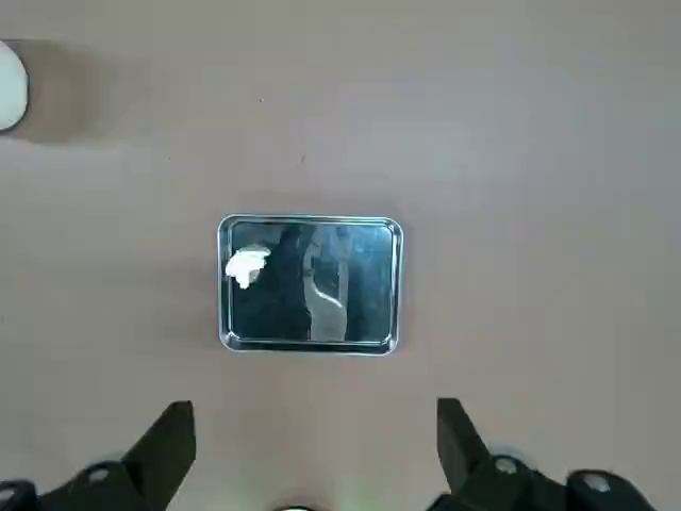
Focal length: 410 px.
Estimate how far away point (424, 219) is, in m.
0.598
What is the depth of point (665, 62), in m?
0.561
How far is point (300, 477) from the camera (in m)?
0.659
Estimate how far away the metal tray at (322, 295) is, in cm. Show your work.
Physical size ≈ 27.0 cm
Edge pixels: (218, 281), (400, 287)
Size in pixels = √((400 − 218)² + (287 − 281)²) = 182 px
Depth = focal length × physical size / size in pixels = 410 × 27.0 / 182 = 60.8 cm
